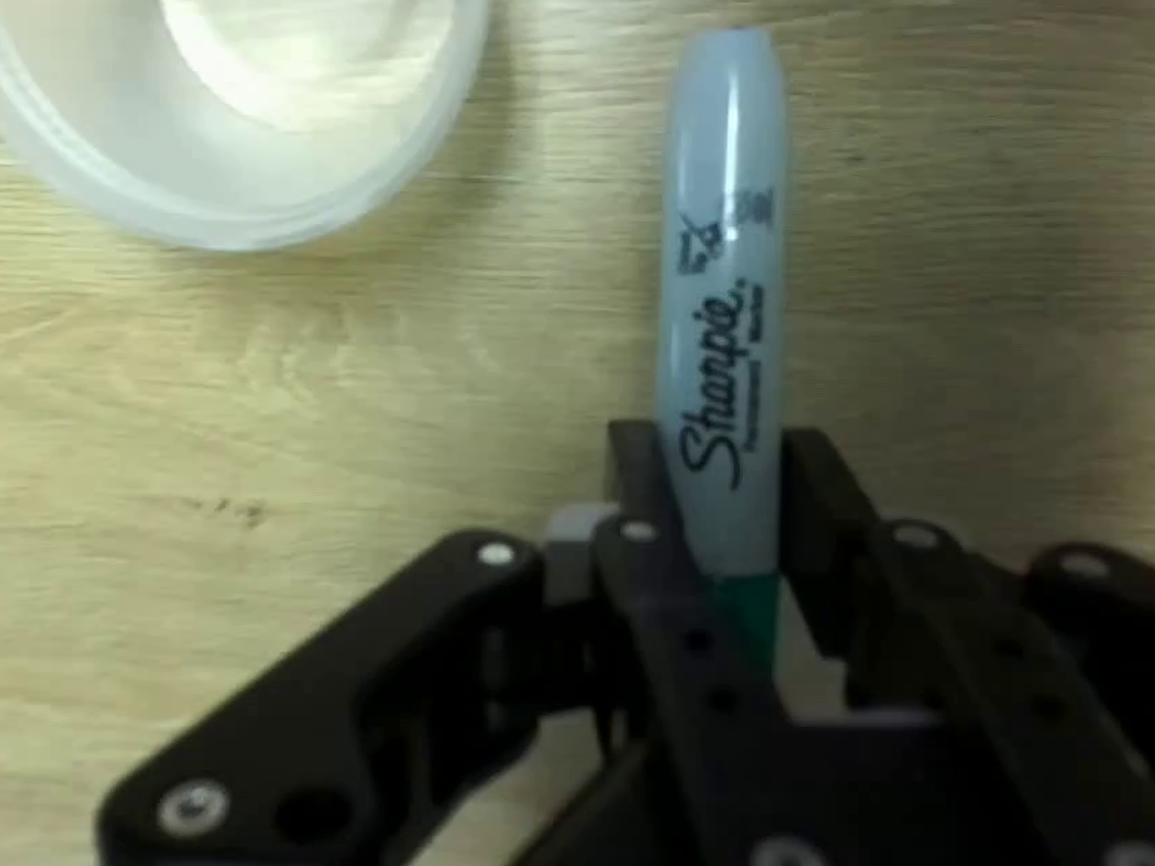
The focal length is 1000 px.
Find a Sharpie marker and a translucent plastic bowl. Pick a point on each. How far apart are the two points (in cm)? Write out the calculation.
Sharpie marker: at (718, 362), depth: about 15.7 cm
Translucent plastic bowl: at (215, 55), depth: about 26.8 cm
Offset in the image plane: about 14.2 cm
Depth offset = 26.8 - 15.7 = 11.1 cm
Straight-line distance = sqrt(offset in the image plane^2 + depth offset^2) = sqrt(14.2^2 + 11.1^2) = 18.0 cm
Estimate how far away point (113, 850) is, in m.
0.076
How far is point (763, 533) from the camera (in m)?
0.159
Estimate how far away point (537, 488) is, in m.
0.306
